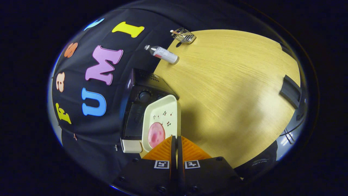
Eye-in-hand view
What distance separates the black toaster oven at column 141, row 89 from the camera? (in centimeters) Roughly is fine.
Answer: 25 centimeters.
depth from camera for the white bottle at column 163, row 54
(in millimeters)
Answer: 371 millimeters.
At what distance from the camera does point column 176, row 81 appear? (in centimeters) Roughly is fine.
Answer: 41 centimeters.
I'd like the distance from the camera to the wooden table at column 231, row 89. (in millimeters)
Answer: 213 millimeters.
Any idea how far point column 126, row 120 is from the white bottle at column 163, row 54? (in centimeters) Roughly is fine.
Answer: 37 centimeters.
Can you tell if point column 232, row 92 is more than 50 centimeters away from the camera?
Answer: No.
